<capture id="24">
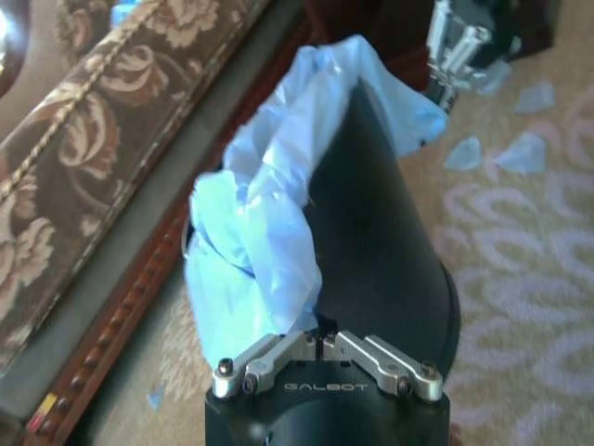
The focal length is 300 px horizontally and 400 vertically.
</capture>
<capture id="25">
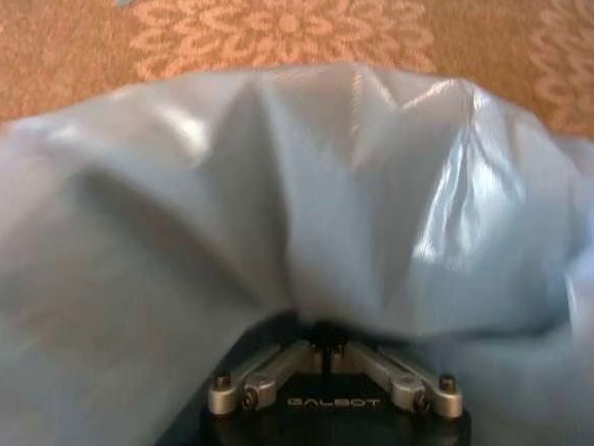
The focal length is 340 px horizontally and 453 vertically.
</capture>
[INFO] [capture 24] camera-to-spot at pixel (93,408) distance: 85 cm
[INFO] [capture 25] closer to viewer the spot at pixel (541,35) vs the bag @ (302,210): the bag @ (302,210)
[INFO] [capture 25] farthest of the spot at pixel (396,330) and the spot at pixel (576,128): the spot at pixel (576,128)
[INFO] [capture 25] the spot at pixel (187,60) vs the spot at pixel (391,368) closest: the spot at pixel (391,368)
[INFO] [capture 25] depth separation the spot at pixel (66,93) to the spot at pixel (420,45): 7 cm
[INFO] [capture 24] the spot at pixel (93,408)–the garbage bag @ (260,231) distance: 96 cm
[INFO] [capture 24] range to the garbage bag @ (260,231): 18 cm
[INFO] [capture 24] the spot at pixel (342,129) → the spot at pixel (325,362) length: 14 cm
